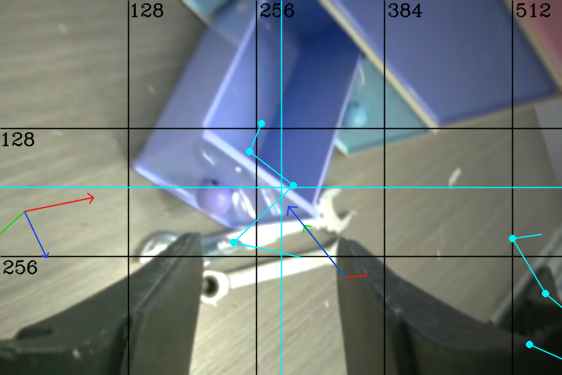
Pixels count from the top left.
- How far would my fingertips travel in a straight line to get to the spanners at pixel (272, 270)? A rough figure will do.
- 16 centimetres
